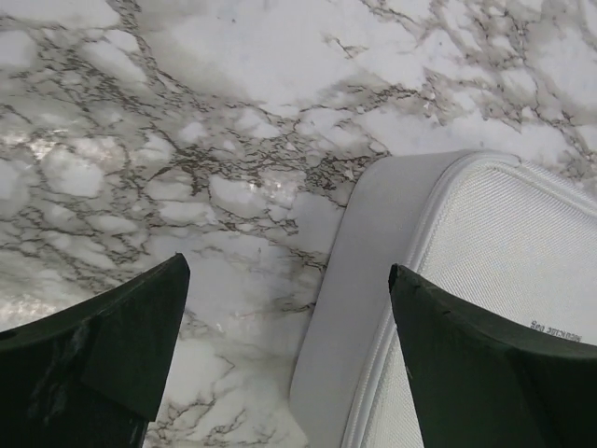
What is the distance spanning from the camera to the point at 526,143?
326mm

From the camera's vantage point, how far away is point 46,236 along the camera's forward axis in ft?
0.668

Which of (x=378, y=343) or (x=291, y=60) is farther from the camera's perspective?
(x=291, y=60)

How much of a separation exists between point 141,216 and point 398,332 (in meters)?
0.164

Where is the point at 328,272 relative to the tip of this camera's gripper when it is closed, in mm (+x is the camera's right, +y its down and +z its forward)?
(26, 13, 114)

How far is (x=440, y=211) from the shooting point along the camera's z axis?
0.607 ft

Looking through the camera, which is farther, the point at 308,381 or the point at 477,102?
the point at 477,102

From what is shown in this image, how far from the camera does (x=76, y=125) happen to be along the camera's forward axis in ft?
0.664

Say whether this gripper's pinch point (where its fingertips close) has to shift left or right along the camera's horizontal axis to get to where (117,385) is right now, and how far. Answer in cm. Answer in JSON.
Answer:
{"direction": "left", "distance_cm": 4.1}

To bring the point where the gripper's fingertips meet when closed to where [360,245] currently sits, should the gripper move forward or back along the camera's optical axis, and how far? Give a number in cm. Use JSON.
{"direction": "forward", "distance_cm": 8.6}

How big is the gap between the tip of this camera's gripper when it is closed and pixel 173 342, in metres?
0.049

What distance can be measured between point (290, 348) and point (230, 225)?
102 mm

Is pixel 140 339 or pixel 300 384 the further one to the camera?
pixel 300 384

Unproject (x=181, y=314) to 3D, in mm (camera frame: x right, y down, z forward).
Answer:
(-47, 34, 144)

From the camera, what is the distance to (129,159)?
21.4cm

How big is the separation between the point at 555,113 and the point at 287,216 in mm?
277

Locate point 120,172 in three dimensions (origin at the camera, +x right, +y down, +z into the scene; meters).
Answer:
(-0.106, -0.033, 0.213)

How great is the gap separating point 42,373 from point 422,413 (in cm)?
10.1

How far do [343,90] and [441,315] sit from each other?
0.662ft

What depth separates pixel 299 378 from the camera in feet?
0.843

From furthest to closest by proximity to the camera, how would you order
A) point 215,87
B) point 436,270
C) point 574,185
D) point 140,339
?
point 574,185 > point 215,87 > point 436,270 > point 140,339

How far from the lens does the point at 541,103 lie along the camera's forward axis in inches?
12.89

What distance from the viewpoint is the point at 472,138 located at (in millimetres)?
303

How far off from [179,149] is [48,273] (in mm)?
103

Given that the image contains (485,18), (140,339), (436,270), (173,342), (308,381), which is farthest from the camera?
(485,18)

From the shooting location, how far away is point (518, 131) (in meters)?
0.321

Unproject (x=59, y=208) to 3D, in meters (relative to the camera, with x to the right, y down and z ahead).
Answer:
(-0.137, -0.011, 0.204)
